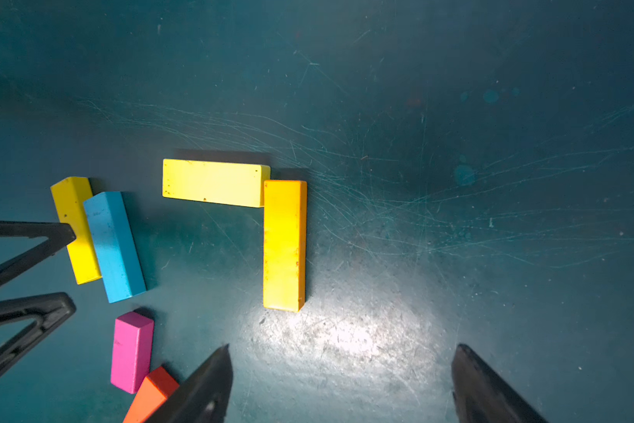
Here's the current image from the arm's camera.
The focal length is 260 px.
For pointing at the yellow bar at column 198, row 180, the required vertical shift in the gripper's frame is up.
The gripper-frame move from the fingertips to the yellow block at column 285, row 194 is 36 millimeters to the left, 23 millimeters up and 110 millimeters forward.
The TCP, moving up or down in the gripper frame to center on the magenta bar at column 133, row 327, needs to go 91 millimeters down.
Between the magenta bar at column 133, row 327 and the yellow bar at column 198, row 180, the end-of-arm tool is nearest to the yellow bar.
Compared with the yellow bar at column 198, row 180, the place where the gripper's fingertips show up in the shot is lower.
